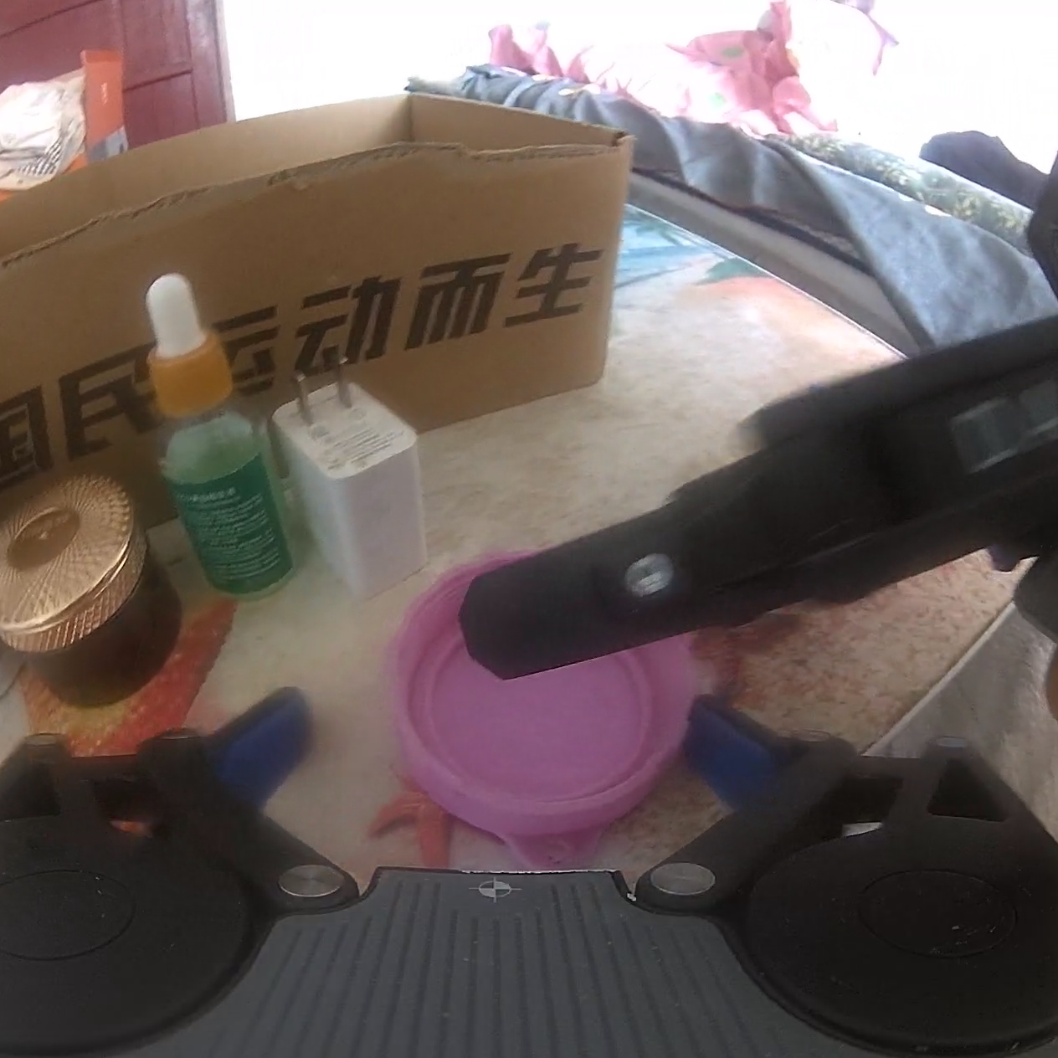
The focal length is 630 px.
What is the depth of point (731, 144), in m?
0.470
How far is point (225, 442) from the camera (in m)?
0.145
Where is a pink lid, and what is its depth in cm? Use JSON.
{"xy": [535, 761], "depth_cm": 14.2}
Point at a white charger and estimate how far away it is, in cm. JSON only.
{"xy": [353, 459], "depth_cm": 15.2}
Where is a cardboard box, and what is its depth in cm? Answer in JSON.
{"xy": [437, 239], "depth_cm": 17.7}
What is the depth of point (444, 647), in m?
0.157
